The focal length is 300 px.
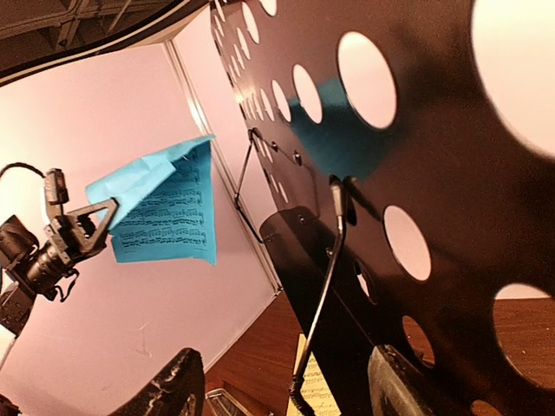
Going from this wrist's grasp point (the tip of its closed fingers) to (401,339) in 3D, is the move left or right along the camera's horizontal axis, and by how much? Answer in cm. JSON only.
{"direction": "right", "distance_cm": 4.7}

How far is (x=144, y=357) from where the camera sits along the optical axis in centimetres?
67.5

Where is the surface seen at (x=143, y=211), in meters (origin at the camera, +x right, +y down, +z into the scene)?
(-0.211, 0.009, 0.417)

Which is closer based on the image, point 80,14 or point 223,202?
point 223,202

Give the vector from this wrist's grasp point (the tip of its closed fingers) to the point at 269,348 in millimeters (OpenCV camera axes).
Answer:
(-36, 346, 666)

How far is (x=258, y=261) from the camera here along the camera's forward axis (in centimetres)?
103.3

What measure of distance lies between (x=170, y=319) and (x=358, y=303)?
2.456ft

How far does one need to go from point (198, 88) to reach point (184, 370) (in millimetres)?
900

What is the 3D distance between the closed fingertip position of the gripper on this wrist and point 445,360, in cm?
5.3

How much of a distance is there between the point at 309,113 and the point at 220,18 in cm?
15.3

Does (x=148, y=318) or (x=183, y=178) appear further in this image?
(x=148, y=318)

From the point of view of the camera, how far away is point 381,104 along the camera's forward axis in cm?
5.9

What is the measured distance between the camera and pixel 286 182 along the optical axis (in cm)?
23.7

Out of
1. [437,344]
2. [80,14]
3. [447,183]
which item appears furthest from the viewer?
[80,14]

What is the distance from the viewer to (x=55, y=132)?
0.556 meters

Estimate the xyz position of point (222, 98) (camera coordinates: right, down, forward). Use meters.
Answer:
(-0.173, -0.315, 0.811)

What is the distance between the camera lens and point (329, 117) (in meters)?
0.090

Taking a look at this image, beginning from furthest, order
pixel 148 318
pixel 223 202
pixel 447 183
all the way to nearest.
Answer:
pixel 223 202 > pixel 148 318 > pixel 447 183

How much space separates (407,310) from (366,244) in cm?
2.9

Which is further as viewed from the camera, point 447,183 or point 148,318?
point 148,318

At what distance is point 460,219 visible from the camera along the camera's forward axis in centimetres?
4.8

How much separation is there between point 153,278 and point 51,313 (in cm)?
29.7

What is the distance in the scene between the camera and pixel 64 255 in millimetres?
311

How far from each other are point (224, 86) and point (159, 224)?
20.20 inches

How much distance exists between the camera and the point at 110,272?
0.644 metres

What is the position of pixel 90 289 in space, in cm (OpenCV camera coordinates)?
(-47.0, 20.5, 59.9)

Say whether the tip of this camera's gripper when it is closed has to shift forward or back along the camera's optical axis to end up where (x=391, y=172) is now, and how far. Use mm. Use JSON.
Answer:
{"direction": "back", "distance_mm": 24}
